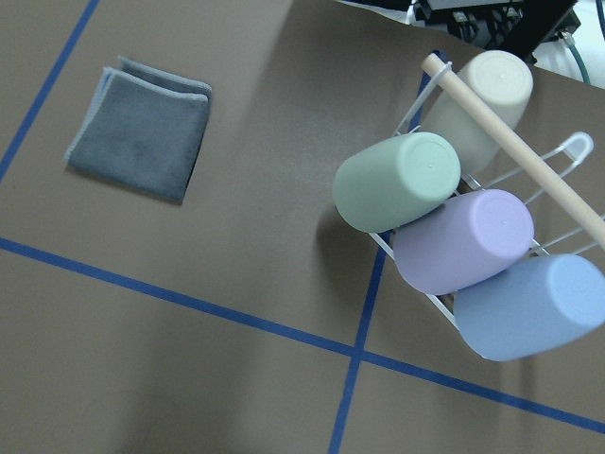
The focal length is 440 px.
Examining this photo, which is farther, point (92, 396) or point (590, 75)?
point (590, 75)

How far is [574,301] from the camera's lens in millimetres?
301

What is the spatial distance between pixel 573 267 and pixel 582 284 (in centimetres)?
1.3

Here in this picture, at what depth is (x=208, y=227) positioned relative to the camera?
45.1 centimetres

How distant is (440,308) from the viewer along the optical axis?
448 mm

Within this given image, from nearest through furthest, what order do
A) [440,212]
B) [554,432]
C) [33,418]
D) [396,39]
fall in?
[440,212], [33,418], [554,432], [396,39]

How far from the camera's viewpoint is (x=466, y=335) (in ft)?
1.266

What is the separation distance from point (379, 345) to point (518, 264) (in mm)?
161

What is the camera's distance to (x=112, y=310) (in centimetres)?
42.1

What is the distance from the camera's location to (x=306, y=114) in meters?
0.494

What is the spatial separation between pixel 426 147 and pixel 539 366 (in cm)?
28.0

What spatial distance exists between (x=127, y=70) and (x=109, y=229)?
0.174 metres

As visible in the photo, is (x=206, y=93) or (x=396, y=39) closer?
(x=206, y=93)

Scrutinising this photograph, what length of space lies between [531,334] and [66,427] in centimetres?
40.1

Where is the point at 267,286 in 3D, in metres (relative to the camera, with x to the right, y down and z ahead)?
(-0.036, 0.061, 0.441)

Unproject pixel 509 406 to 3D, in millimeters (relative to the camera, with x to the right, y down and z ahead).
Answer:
(206, 180, 435)

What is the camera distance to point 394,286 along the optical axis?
1.490 feet

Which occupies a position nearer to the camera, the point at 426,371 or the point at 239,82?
the point at 426,371

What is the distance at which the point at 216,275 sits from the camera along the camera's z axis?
0.439 m

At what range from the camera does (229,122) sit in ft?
1.581

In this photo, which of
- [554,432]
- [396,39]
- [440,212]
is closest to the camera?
[440,212]

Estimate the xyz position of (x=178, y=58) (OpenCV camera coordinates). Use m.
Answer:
(-0.143, -0.190, 0.497)

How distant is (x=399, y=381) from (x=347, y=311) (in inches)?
3.31
